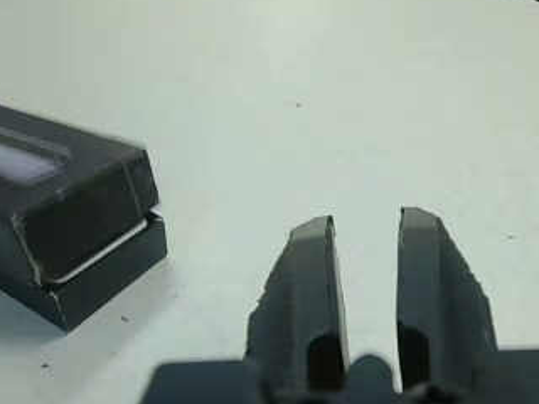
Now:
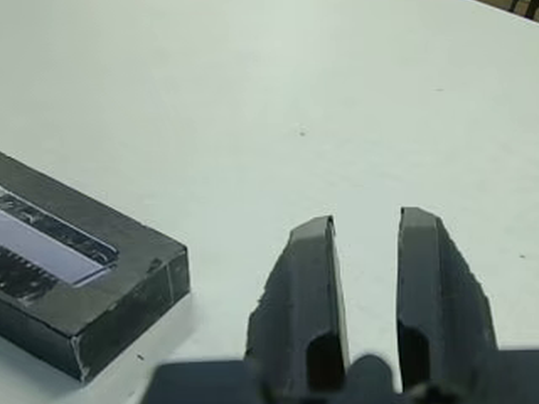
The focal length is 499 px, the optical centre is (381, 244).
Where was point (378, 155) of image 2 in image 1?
[373, 130]
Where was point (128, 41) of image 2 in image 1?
[125, 3]
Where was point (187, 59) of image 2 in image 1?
[185, 24]
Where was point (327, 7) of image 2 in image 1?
out of view
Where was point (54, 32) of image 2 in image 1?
out of view
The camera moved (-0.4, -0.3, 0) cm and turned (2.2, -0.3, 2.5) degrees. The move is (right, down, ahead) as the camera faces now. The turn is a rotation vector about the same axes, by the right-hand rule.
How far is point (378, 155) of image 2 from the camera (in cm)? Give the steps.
Same point in image 1: (373, 130)
Lens distortion: small
Corrected for the turn = (373, 130) rotated by (-2.2, 0.3, -2.5) degrees = (371, 150)
Shift in x = 371 - 378 = -7 px, too small to triangulate
Depth: about 31.2 cm
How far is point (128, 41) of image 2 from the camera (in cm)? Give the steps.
Same point in image 1: (125, 3)
Lens distortion: small
Corrected for the turn = (125, 3) rotated by (-2.2, 0.3, -2.5) degrees = (123, 38)
Shift in x = 123 - 128 = -5 px, too small to triangulate
Depth: about 35.9 cm
